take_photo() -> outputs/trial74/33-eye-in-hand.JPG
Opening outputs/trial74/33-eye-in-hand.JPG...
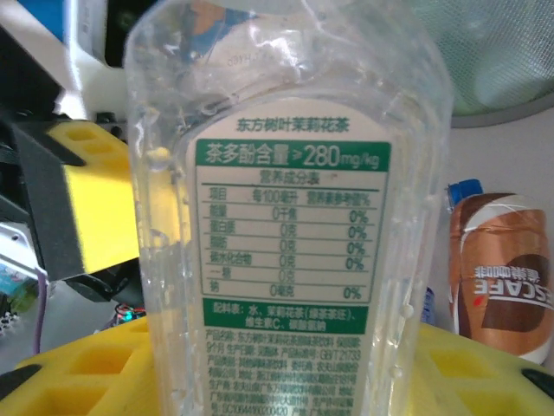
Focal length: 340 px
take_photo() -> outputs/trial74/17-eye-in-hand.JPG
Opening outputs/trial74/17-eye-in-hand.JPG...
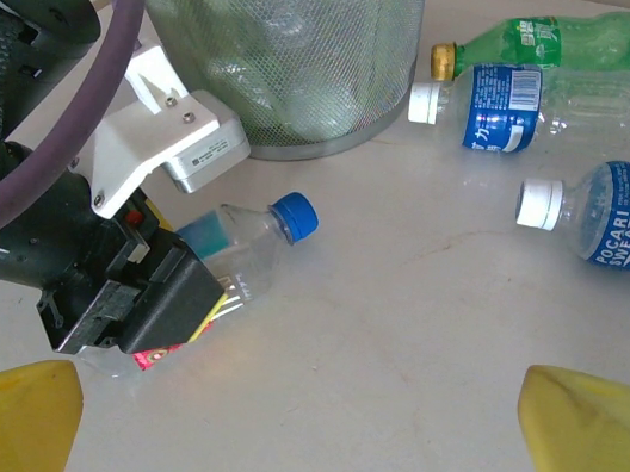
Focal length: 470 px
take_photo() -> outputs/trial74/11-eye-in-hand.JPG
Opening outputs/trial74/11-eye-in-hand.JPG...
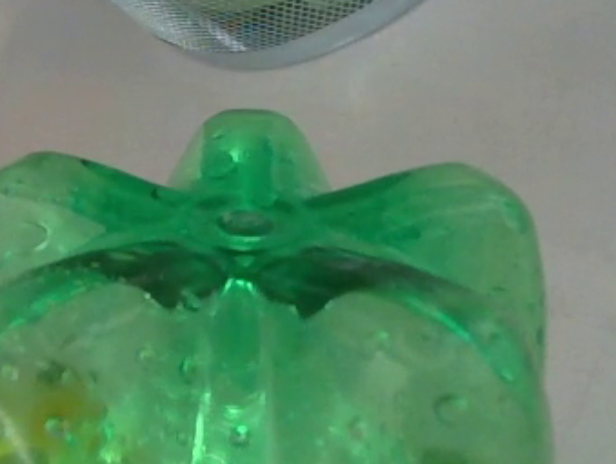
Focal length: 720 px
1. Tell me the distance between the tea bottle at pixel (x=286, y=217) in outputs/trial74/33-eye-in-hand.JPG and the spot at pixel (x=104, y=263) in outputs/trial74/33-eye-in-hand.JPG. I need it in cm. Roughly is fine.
8 cm
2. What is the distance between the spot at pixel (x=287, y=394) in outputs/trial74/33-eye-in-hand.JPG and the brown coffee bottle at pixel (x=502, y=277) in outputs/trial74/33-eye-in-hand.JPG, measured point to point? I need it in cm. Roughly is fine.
19 cm
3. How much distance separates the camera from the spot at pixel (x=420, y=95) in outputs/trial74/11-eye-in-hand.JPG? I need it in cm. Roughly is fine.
27 cm
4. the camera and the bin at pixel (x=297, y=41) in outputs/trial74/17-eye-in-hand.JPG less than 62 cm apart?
Yes
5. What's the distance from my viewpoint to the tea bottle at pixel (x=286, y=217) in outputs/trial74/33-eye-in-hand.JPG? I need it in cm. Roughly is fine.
6 cm
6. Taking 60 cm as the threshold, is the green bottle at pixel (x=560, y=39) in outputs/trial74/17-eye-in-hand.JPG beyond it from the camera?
No
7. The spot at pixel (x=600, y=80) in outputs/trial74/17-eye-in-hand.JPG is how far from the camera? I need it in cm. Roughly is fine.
32 cm
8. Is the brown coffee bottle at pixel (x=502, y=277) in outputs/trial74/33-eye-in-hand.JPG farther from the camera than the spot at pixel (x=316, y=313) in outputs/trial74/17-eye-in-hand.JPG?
No
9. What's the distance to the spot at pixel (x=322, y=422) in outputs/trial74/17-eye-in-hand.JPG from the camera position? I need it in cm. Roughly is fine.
26 cm
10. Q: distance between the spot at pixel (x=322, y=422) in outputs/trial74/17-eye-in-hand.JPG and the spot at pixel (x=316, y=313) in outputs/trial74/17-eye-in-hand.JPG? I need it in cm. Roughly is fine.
7 cm
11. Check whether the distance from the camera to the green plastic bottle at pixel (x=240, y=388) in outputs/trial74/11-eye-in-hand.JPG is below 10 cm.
Yes
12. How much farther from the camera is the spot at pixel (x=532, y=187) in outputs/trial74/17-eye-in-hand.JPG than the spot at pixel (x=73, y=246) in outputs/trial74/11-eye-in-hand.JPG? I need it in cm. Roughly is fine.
22 cm
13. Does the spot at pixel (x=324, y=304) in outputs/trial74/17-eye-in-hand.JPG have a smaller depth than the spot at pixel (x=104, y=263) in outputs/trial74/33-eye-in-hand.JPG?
No
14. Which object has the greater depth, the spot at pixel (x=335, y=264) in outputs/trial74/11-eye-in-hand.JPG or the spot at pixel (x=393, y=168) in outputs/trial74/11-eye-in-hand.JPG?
The spot at pixel (x=393, y=168) in outputs/trial74/11-eye-in-hand.JPG
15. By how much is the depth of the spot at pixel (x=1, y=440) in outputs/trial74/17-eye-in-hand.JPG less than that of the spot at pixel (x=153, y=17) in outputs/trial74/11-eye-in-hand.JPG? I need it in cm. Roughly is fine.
22 cm
